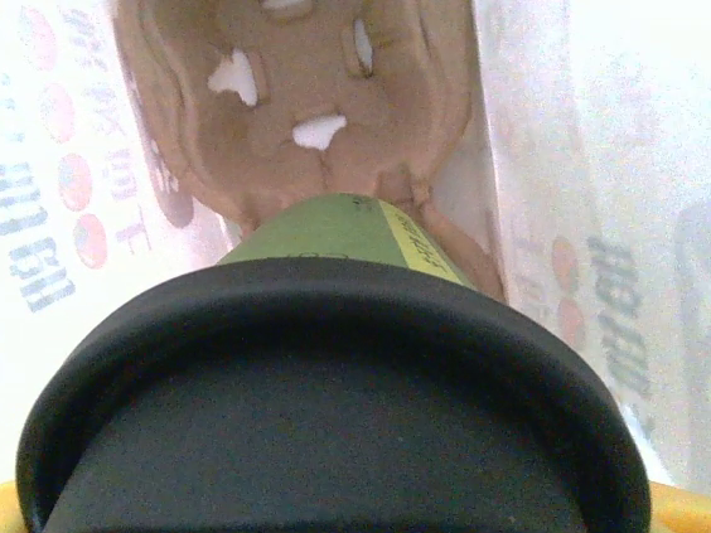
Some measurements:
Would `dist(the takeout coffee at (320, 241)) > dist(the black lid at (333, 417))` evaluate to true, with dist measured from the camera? yes
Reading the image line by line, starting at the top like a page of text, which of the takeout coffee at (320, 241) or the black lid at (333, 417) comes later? the black lid
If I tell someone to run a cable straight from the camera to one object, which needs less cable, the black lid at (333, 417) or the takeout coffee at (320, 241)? the black lid
